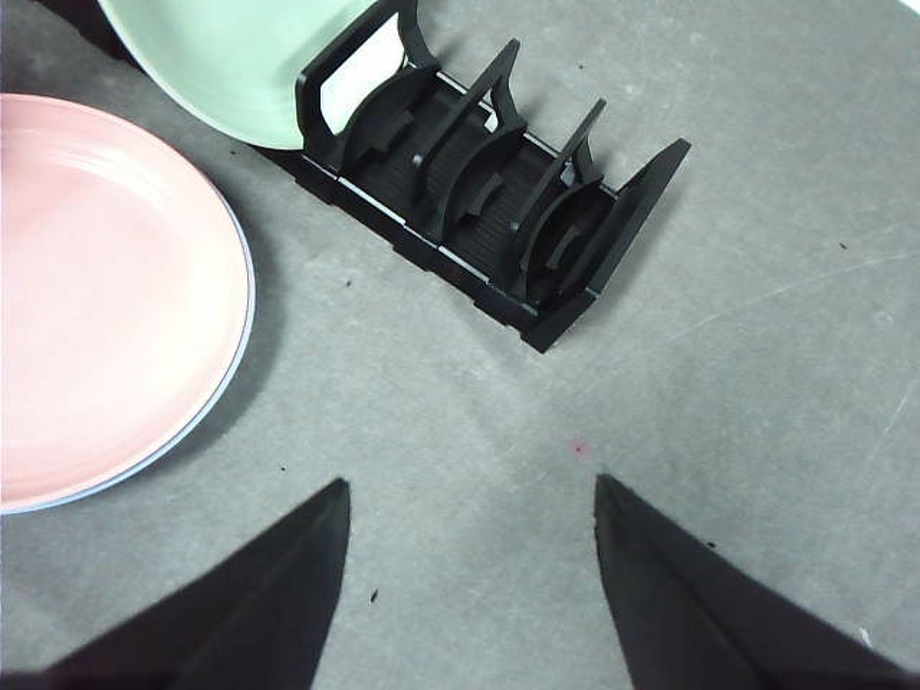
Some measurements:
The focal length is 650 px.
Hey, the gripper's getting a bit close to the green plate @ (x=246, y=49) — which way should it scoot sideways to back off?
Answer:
right
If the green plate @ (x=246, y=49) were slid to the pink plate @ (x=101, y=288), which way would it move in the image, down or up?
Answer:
down
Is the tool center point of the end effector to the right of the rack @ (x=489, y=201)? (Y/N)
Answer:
N
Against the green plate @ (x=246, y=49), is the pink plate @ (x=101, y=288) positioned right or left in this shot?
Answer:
left
